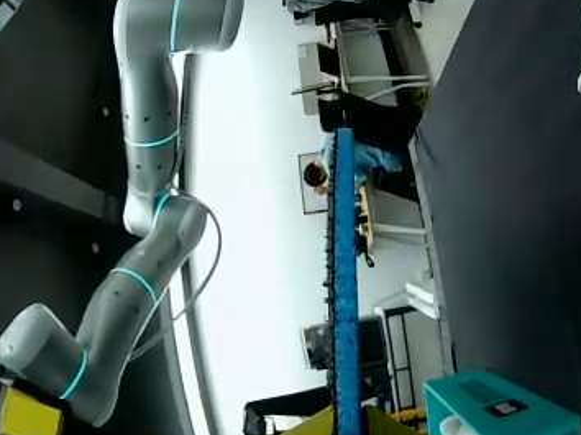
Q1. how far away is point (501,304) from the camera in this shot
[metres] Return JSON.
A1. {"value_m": 0.52}

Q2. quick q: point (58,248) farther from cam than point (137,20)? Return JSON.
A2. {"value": true}

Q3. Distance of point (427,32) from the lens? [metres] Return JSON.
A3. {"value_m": 2.54}

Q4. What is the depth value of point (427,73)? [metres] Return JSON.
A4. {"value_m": 2.75}

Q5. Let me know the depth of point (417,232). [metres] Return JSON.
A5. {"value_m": 2.74}

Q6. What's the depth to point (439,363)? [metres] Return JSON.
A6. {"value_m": 2.84}

